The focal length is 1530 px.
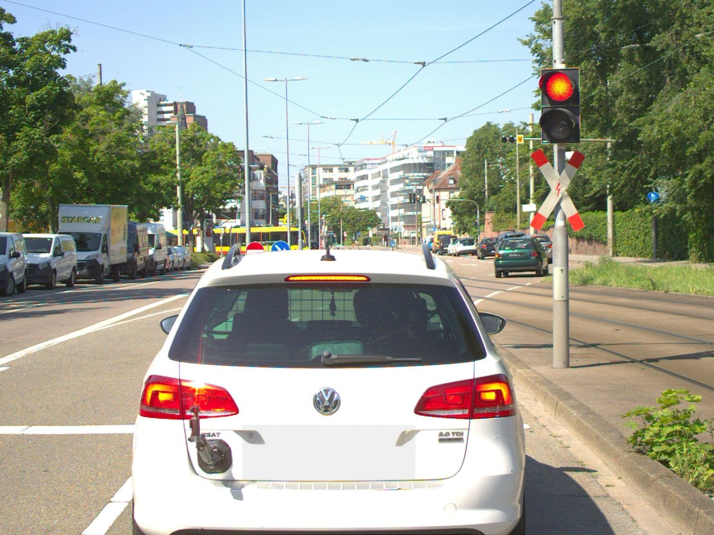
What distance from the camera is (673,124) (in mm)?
54194

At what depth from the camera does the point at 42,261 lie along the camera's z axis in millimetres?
51540

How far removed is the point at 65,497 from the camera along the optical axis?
8977mm

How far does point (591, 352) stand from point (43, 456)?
28.7ft

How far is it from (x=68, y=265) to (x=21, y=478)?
4308 cm

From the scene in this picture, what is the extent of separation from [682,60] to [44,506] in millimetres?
52155

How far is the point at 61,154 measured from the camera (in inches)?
2234

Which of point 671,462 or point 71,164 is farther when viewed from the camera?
point 71,164

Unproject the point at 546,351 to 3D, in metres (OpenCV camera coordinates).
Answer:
(2.20, 0.97, 17.77)

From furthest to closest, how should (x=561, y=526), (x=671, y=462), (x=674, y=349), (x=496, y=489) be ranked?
(x=674, y=349)
(x=671, y=462)
(x=561, y=526)
(x=496, y=489)

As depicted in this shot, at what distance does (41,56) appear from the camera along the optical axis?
57.9m

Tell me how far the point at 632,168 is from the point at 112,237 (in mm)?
20985

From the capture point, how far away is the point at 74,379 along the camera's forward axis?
53.9ft

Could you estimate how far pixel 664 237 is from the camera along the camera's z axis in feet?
236

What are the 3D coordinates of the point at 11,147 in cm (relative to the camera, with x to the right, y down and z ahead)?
(-1095, -379, 4850)

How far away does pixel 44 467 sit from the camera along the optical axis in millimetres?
10237

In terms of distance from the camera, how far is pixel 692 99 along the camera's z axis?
54.7 m

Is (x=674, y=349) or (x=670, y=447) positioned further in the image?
(x=674, y=349)

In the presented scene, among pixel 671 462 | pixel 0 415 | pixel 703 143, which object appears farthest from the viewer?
pixel 703 143

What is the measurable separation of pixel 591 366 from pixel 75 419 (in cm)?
568

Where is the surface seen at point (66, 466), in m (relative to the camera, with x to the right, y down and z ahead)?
(-1.93, 1.31, 10.18)

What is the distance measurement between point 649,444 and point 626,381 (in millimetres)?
4836

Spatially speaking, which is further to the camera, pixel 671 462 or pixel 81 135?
pixel 81 135
